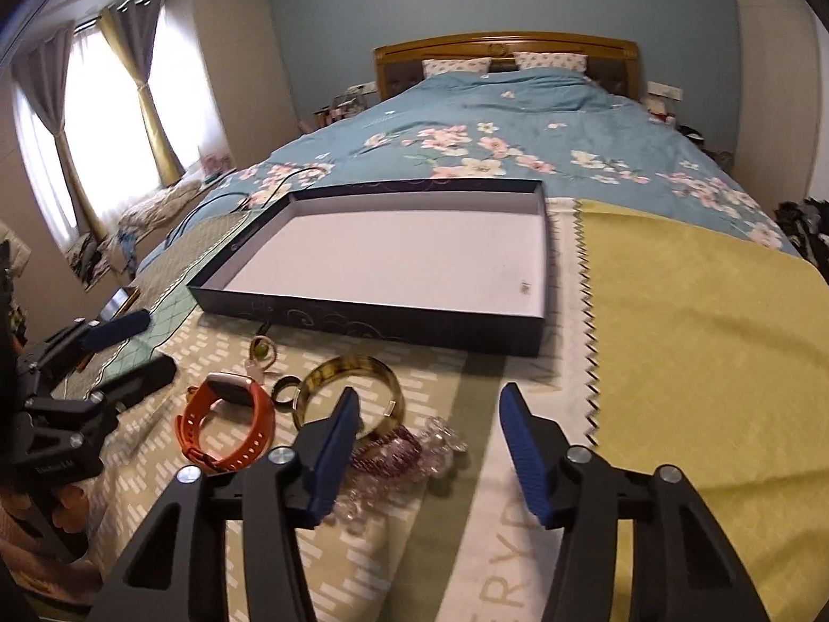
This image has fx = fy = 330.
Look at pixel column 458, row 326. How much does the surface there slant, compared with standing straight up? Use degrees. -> about 2 deg
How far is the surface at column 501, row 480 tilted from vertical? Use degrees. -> about 90 deg
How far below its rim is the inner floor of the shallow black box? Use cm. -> about 2.9 centimeters
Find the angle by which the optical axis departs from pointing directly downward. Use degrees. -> about 48 deg
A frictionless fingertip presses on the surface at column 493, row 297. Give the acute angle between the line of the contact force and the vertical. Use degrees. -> about 1 deg
